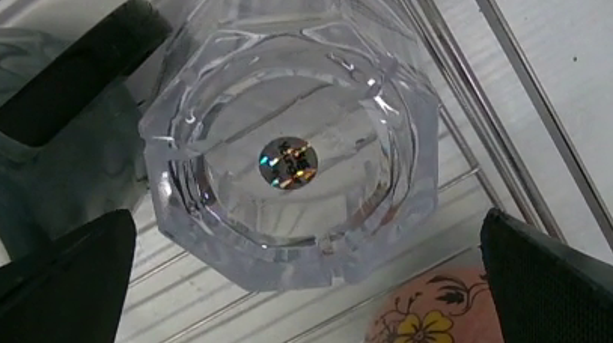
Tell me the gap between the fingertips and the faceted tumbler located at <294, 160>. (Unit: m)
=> 0.023 metres.
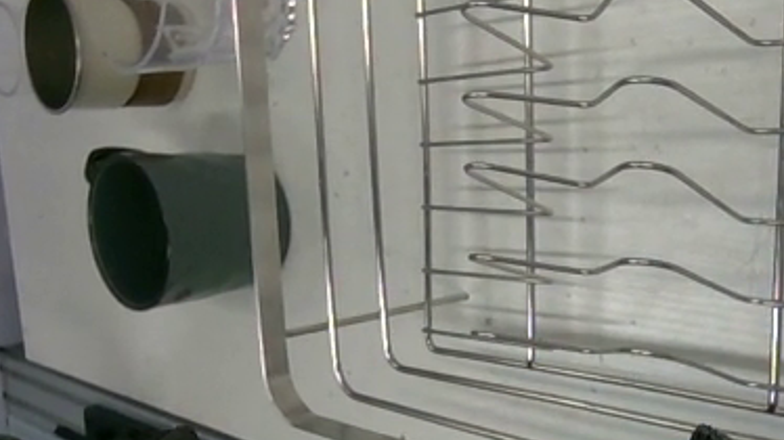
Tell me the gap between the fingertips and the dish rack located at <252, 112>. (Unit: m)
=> 0.224 metres.
